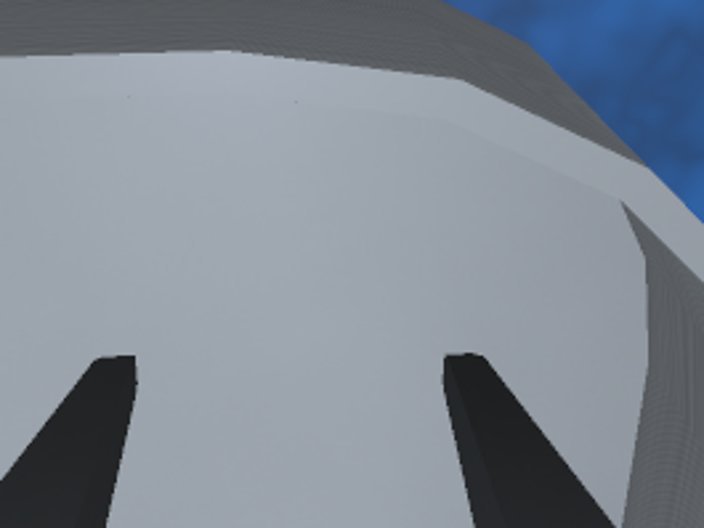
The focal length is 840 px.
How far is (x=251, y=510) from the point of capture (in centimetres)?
12.0

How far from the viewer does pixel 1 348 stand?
0.342 ft

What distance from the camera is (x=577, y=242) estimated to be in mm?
102

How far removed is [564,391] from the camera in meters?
0.113

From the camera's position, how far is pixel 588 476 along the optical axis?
120 millimetres

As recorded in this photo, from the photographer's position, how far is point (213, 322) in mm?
104

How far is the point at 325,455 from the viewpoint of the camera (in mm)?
116

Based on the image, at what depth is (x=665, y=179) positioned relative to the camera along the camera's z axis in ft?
0.334

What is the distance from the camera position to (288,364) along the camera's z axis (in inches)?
4.26
